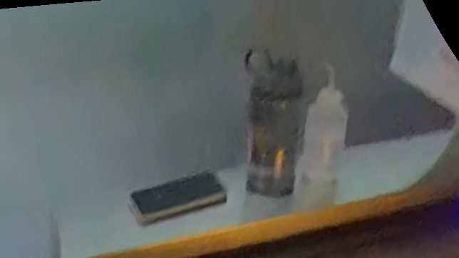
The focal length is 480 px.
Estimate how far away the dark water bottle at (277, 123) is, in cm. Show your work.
Edge pixels: (267, 50), (268, 196)
True size ≈ 25.5 cm
Size in the image = sqrt((268 - 267)^2 + (196 - 50)^2) = 146 px
Depth = focal length * true size / size in the image = 480 * 25.5 / 146 = 83.8 cm
